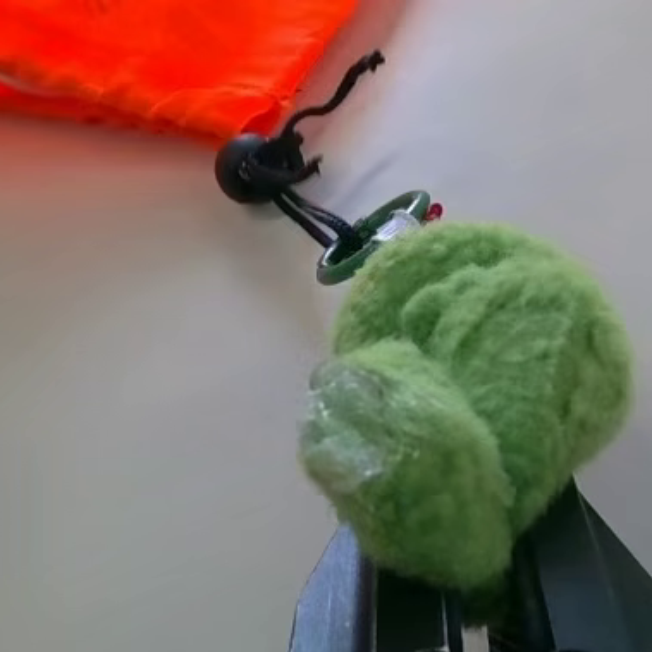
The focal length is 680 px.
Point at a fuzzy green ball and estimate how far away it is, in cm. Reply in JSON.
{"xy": [467, 415], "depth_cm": 6.6}
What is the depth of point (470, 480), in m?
0.064
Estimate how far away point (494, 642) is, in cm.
8.0
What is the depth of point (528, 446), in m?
0.068
